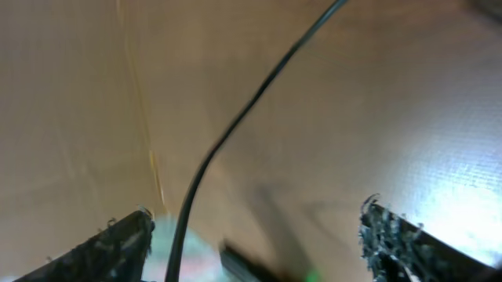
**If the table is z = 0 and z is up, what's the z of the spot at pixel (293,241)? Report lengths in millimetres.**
Approx. 0 mm.

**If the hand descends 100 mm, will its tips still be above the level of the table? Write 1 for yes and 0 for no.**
1.

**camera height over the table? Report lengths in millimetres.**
Approx. 248 mm.

